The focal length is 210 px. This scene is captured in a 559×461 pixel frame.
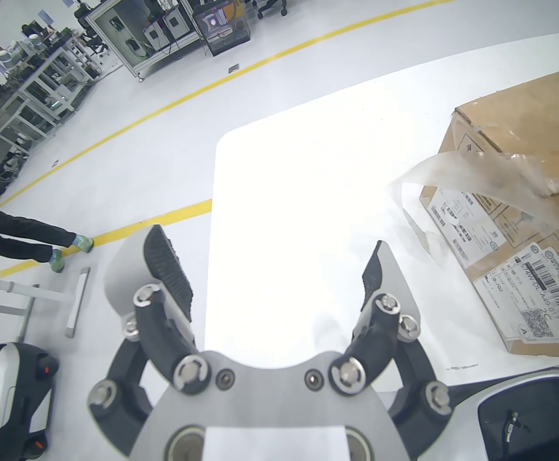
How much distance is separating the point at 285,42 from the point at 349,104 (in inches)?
83.07

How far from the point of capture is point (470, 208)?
217 mm

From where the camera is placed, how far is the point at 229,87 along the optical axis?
187.8 centimetres

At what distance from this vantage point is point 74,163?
2360mm

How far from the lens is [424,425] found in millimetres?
58

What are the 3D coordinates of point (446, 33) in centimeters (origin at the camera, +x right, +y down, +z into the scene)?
(127.1, -145.9, 134.3)

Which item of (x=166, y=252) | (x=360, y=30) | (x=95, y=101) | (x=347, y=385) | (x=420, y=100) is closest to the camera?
(x=347, y=385)

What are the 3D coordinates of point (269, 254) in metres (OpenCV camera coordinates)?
(-0.005, 0.038, 0.379)

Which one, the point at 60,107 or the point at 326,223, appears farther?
the point at 60,107

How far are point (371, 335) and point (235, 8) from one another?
3.038 meters

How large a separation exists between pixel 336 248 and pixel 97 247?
187.1 centimetres

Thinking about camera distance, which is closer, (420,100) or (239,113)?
(420,100)

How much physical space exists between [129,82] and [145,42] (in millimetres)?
702

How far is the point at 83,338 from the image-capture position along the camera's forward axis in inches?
47.55

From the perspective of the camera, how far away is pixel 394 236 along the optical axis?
0.321 metres

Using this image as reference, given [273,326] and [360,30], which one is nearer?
[273,326]

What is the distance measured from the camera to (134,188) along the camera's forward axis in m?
1.696

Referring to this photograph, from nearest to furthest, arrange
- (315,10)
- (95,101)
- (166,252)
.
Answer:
(166,252) → (315,10) → (95,101)

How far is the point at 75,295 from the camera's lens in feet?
4.441

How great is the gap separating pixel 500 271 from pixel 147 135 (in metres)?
2.533

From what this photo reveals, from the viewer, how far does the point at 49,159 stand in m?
2.786

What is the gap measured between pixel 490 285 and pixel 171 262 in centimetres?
32.7

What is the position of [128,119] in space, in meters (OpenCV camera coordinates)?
(-1.675, -1.324, 2.336)
